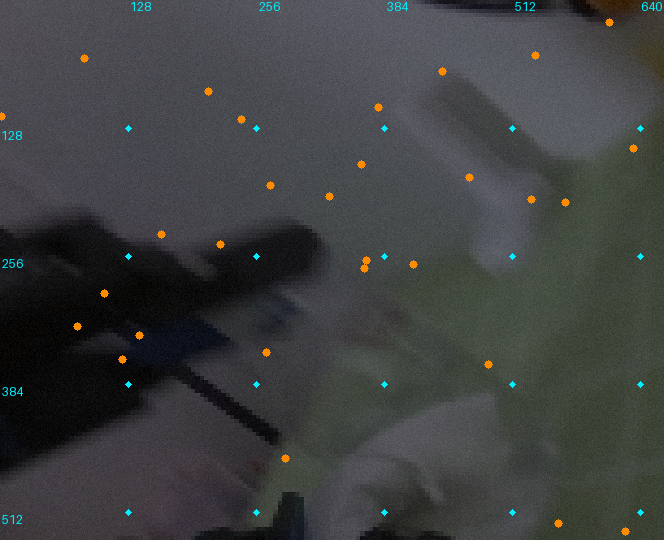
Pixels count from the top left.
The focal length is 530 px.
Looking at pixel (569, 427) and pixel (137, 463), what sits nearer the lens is pixel (569, 427).
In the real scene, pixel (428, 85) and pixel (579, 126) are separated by 10.7cm, point to point.
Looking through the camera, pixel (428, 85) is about 35.9cm away.
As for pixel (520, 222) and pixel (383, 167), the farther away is pixel (383, 167).
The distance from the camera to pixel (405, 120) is 33.6cm.
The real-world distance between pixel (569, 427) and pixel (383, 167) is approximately 28.5cm.
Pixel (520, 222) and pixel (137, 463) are 61.8cm apart.
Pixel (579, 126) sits 32.7cm from the camera.
